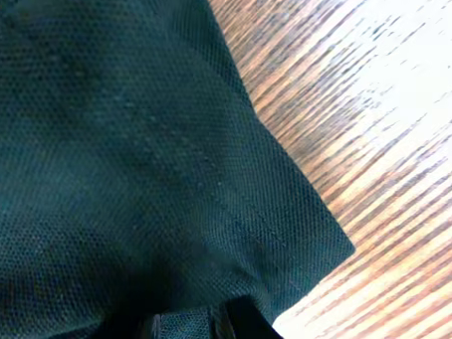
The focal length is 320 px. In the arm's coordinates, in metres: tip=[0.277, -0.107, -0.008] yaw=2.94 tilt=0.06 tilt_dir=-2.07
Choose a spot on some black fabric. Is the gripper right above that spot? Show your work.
Black fabric: pixel (97, 199)
Spot straight below the gripper: (189, 277)
Error right in the image ~ -0.022 m
Error up in the image ~ 0.029 m
Image right, in the arm's axes = (cos(yaw), sin(yaw)) = (cos(2.94), sin(2.94)) = (-0.980, 0.200)
Image up, in the arm's axes = (-sin(yaw), cos(yaw)) = (-0.200, -0.980)
Move = error right * image right + error up * image up = -0.022 * (-0.980, 0.200) + 0.029 * (-0.200, -0.980) = (0.016, -0.033) m
Goal = tip + move = (0.277, -0.107) + (0.016, -0.033) = (0.293, -0.140) m
Length of the move = sqrt(0.016**2 + (-0.033)**2) = 0.037 m
Lined up (within 0.02 m)? 0.037 >= 0.02, so no
